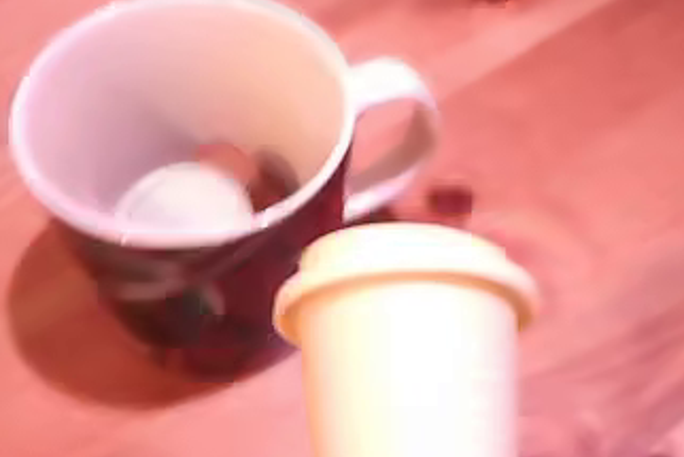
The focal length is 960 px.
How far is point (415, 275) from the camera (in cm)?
12.0
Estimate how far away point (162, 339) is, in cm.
25.6
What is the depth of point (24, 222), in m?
0.307
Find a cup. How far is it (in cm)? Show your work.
Position in the image: (404, 313)
Opposite edges: (307, 400), (515, 404)
Span in pixels = sqrt((515 - 307)^2 + (404 - 400)^2) = 208 px
Real span ≈ 2.7 cm
Depth = focal length * real span / span in pixels = 960 * 2.7 / 208 = 12.5 cm
